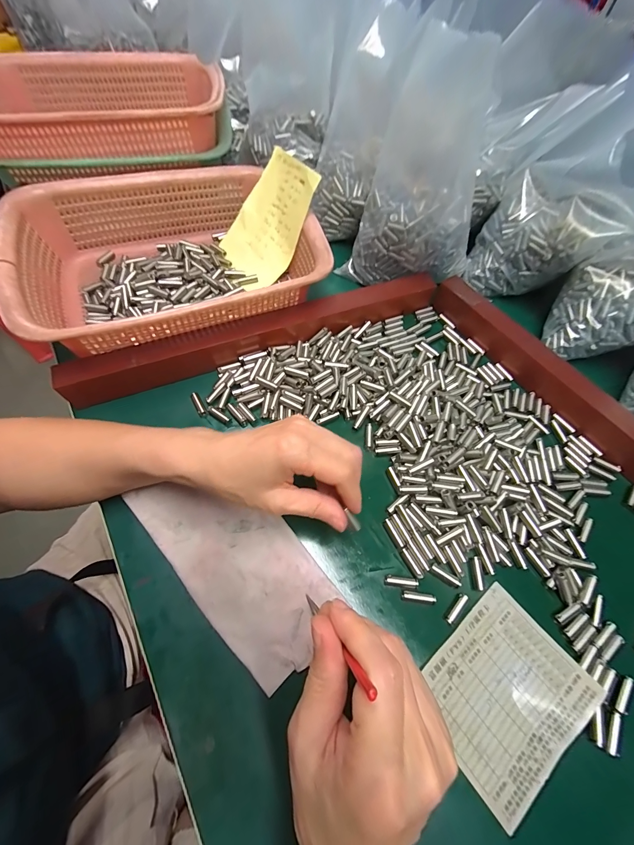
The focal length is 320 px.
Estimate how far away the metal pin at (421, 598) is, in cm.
24.8
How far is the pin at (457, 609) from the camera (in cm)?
24.5
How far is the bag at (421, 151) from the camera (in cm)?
32.5
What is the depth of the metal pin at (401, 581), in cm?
25.2
